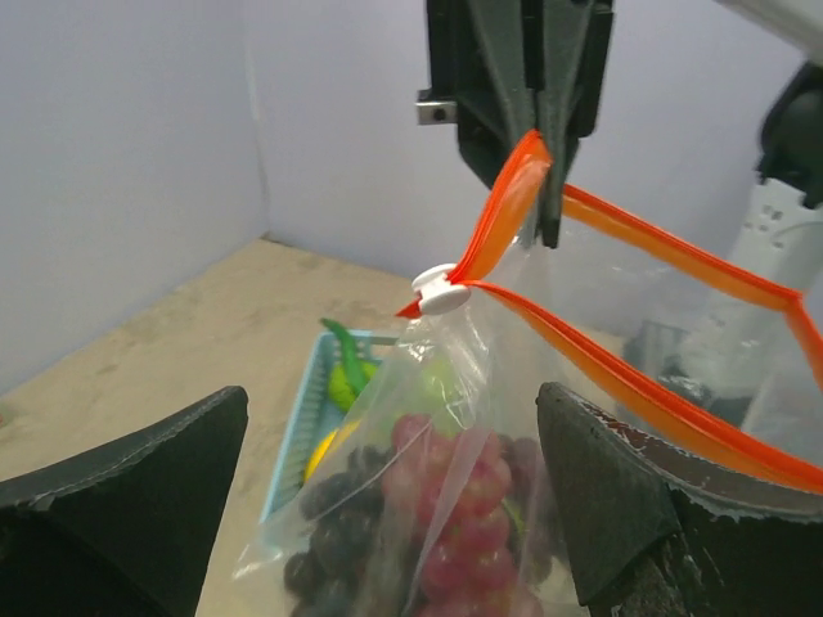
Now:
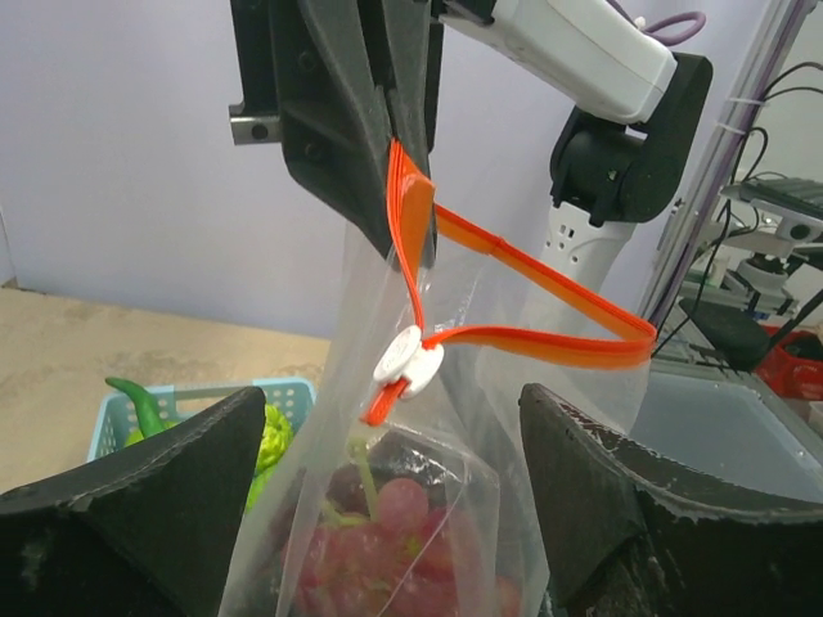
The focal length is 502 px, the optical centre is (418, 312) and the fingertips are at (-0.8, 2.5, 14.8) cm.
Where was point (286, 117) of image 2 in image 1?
[459, 104]
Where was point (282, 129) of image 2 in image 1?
[458, 112]
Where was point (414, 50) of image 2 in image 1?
[567, 53]
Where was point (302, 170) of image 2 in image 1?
[469, 149]
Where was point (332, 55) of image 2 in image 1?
[492, 61]
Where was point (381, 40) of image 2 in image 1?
[537, 46]
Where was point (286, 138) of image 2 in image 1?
[460, 120]
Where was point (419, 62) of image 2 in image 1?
[571, 64]
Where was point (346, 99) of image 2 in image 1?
[500, 99]
